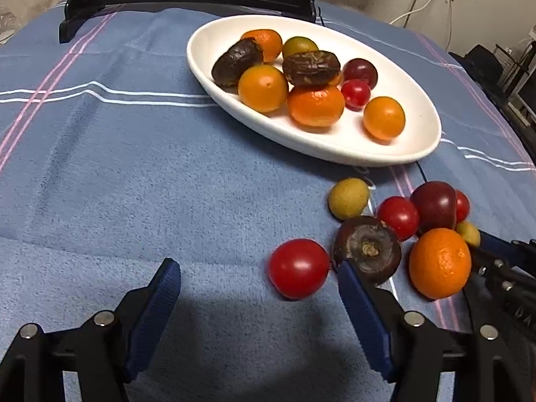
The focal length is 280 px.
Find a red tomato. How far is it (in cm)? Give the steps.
Pixel: (298, 267)
Edge pixels: (273, 286), (324, 248)
Apparent size = √((324 − 273)² + (286 − 248)²) = 64 px
Actual size ≈ 3.1 cm
Distance = focal length × actual size / apparent size = 280 × 3.1 / 64 = 13.6 cm
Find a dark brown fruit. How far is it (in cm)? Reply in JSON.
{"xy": [367, 249], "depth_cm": 14.4}
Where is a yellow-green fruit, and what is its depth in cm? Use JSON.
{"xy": [348, 197], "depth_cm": 16.3}
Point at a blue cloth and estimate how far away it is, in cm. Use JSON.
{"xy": [81, 176], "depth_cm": 15.1}
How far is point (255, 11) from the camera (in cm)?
38.0
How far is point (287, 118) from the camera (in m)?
0.213
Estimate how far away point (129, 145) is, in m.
0.174
